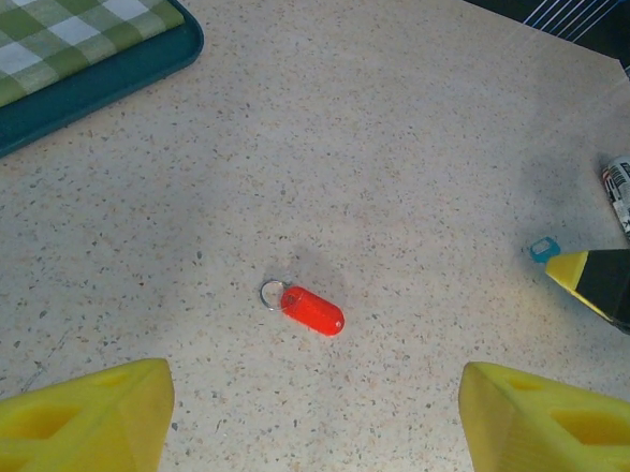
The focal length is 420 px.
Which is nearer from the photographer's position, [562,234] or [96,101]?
[96,101]

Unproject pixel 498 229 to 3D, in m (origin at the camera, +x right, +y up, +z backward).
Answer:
(0.181, 0.007, -0.414)

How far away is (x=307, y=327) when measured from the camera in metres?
0.291

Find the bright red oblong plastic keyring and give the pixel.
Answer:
(312, 309)

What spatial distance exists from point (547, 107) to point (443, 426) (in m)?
0.453

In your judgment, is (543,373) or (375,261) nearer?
(375,261)

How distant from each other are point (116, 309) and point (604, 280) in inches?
14.26

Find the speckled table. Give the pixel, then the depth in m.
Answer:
[394,134], 0.409 m

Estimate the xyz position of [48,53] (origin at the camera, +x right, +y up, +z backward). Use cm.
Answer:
(-18.4, 12.6, -28.1)

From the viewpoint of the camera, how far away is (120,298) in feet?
0.820

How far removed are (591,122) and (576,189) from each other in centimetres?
15.3

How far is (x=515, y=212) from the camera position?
17.15 inches

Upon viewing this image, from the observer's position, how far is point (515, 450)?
71 millimetres

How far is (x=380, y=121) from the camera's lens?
0.408m

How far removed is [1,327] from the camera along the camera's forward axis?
0.722ft

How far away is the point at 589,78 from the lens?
2.114ft

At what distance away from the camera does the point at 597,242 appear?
0.473 m

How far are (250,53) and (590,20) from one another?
1.890 feet

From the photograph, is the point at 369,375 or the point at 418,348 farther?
the point at 418,348
